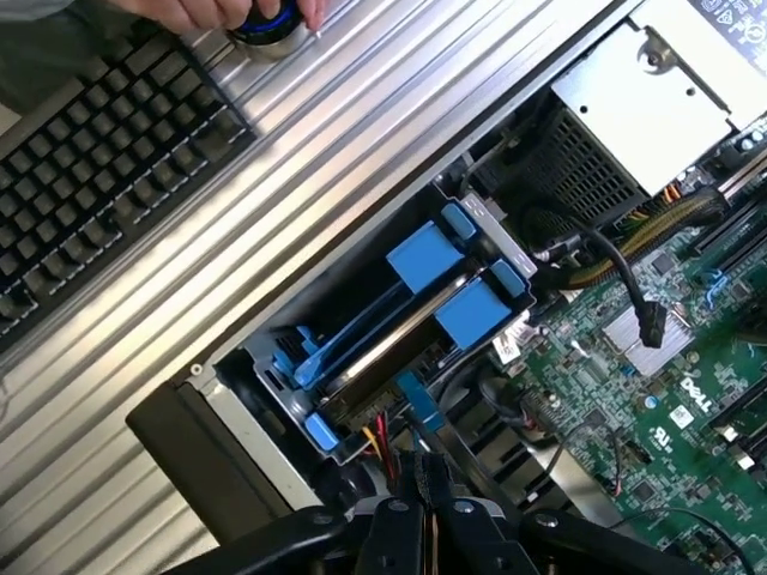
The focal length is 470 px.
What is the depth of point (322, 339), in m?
0.245
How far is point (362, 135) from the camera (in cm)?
37.3
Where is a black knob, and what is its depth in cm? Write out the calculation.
Pixel: (259, 30)
Edges: (237, 29), (301, 18)
Span in the image = sqrt((301 - 237)**2 + (29 - 18)**2) = 65 px
Physical span ~ 4.8 cm
Distance = focal length * physical span / span in the image = 470 * 4.8 / 65 = 34.7 cm
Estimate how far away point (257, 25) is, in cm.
35.0
